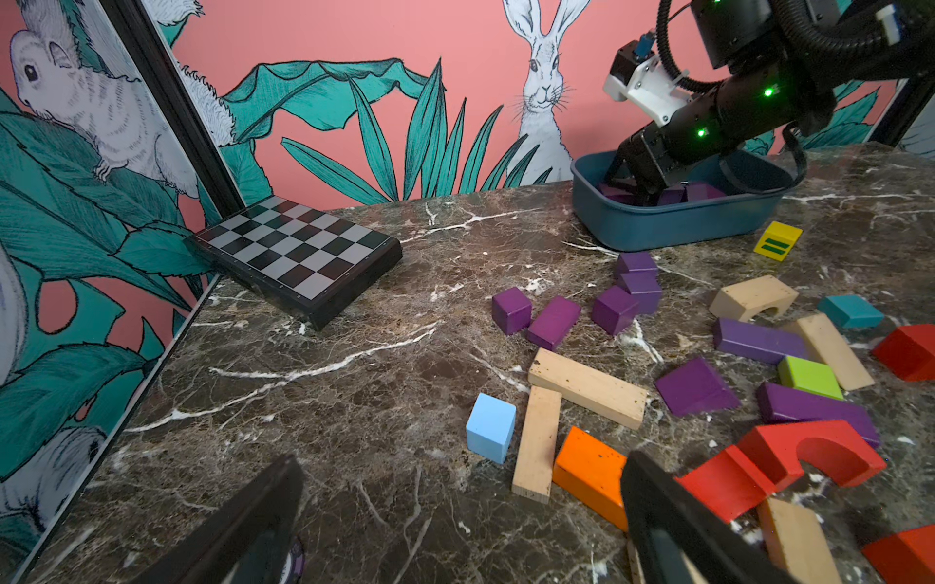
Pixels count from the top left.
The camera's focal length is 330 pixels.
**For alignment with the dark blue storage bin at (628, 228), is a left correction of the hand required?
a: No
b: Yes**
a

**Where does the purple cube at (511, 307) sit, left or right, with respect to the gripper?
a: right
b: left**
a

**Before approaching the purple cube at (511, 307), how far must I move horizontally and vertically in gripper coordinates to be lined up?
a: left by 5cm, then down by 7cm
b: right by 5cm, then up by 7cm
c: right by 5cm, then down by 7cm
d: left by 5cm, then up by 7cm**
c

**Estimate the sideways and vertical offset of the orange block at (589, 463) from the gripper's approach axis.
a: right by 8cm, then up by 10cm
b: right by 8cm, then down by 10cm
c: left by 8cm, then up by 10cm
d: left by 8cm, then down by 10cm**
b

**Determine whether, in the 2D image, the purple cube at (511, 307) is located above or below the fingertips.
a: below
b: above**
b

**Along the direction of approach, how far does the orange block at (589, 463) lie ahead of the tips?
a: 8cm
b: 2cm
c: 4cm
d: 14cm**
a

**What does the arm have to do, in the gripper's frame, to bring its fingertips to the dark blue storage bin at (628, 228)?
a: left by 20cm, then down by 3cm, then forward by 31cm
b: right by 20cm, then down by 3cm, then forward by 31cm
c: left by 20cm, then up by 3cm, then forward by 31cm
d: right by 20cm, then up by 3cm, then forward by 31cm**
b

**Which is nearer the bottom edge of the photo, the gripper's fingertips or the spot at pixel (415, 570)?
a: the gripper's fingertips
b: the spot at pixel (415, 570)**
b

